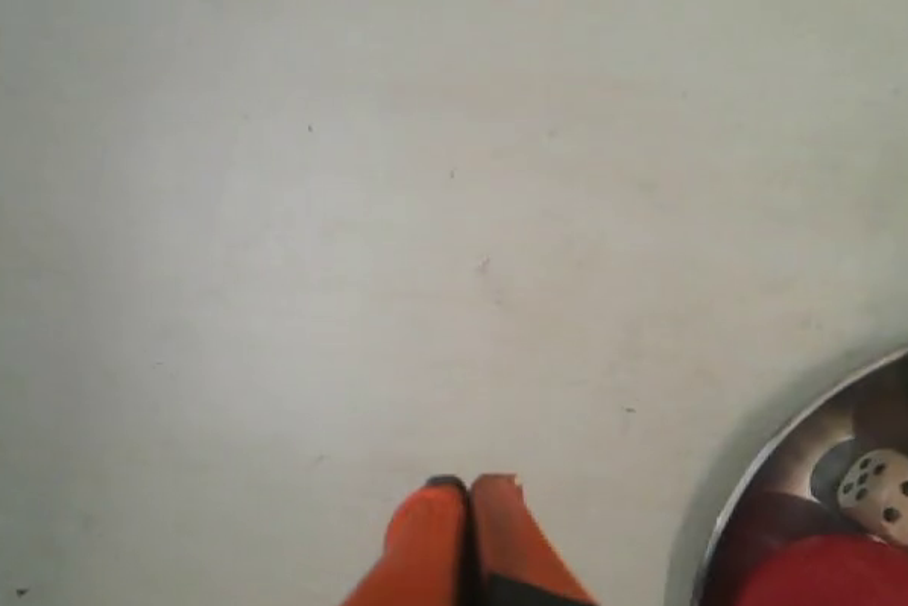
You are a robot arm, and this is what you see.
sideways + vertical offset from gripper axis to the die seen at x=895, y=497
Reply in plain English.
To line the gripper up with the die seen at x=895, y=497 in its own frame, it should move 15.4 cm right and 8.0 cm down.
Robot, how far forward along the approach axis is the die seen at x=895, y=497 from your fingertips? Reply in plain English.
Counting only the direction the gripper points, the die seen at x=895, y=497 is ahead of the jaw tips by 13.3 cm.
